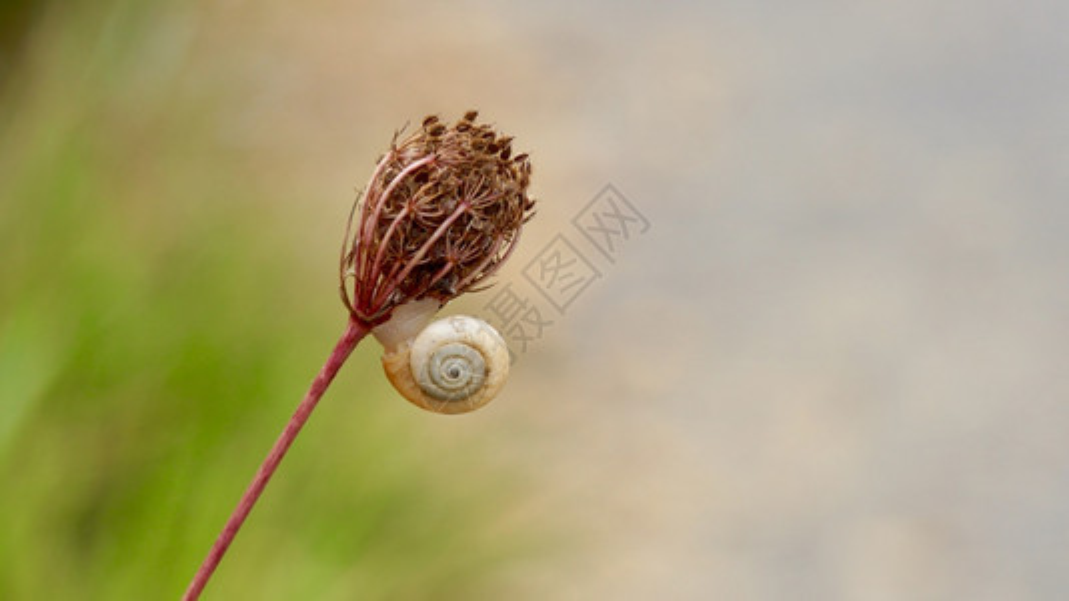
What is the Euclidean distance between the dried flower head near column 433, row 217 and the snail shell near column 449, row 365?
Approximately 1.8 cm.
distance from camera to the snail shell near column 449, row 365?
Approximately 23.5 cm.
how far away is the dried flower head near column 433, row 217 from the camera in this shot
Approximately 23.2 cm.
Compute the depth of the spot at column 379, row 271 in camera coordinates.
Approximately 23.0 cm.
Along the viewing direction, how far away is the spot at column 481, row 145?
Approximately 23.7 cm.
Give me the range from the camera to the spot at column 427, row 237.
Approximately 23.2 cm.
